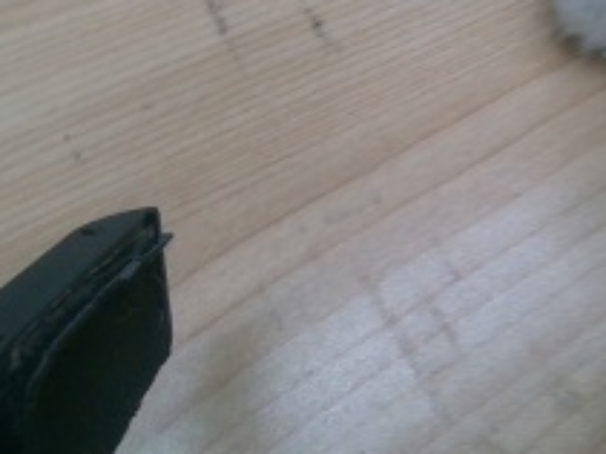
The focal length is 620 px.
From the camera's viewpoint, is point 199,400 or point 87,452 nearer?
point 87,452

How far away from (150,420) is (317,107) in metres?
0.073

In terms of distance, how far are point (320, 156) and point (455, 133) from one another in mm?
30

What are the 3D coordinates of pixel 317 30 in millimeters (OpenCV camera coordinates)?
(4, -48, 150)

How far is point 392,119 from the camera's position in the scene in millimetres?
138

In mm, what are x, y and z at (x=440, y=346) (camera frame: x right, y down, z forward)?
(26, 23, 117)

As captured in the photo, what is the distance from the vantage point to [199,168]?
5.46 inches

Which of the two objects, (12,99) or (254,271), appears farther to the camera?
(12,99)

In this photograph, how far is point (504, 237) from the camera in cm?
12.4

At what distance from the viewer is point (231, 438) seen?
116mm

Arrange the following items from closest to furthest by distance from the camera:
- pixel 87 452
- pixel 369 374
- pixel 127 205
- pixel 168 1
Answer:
1. pixel 87 452
2. pixel 369 374
3. pixel 127 205
4. pixel 168 1

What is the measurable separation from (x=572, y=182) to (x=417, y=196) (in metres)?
0.033

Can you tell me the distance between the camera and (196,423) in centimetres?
11.7

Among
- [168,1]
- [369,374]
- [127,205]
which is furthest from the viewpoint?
[168,1]

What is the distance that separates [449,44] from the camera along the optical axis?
14.4 centimetres

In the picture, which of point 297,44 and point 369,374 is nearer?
point 369,374

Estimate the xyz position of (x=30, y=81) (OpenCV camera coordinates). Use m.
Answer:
(-0.064, -0.035, 0.153)

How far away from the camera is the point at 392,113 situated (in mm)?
139

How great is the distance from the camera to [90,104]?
149mm

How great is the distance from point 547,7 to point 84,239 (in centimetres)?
12.2

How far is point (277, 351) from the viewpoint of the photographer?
0.397ft
